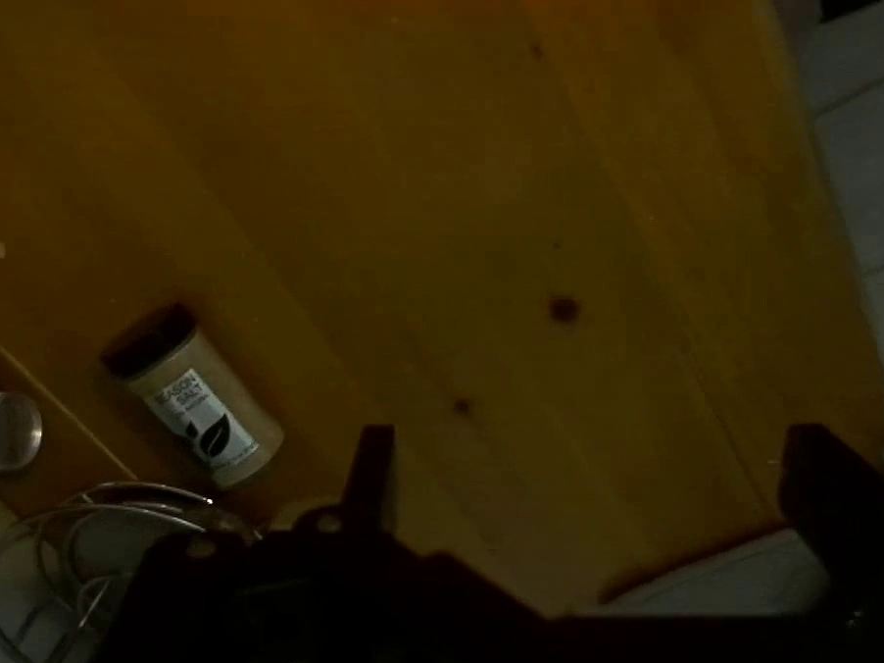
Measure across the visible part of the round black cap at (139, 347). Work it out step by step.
Actual size ~ 4.5 cm
Endpoints: (109, 370), (188, 311)
Apparent size = sqrt((188 - 109)**2 + (370 - 311)**2) = 99 px
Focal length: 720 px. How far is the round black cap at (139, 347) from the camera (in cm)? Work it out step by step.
Distance = focal length * actual size / apparent size = 720 * 4.5 / 99 = 32.7 cm
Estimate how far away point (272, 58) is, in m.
0.296
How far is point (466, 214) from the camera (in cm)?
32.4
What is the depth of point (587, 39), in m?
0.285
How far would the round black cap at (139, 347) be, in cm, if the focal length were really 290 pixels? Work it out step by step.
Distance = focal length * actual size / apparent size = 290 * 4.5 / 99 = 13.2 cm
